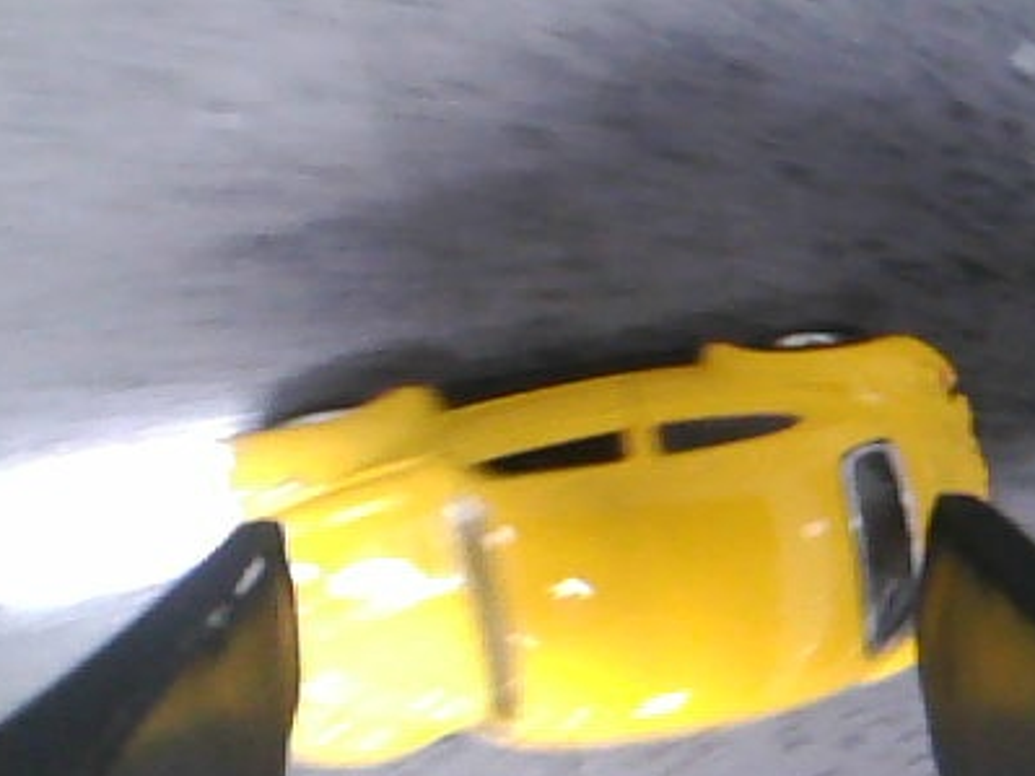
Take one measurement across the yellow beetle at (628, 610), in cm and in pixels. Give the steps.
Physical span ≈ 4.2 cm
Edge pixels: (596, 378), (647, 738)
Apparent span = √((647 - 596)² + (738 - 378)²) = 364 px
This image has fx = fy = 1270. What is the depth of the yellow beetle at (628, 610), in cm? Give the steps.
Depth = focal length · physical span / apparent span = 1270 · 4.2 / 364 = 14.7 cm
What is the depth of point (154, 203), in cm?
18.1
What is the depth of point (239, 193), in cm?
18.2
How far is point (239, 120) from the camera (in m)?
0.180
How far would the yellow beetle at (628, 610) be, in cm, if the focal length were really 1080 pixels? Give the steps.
Depth = focal length · physical span / apparent span = 1080 · 4.2 / 364 = 12.5 cm
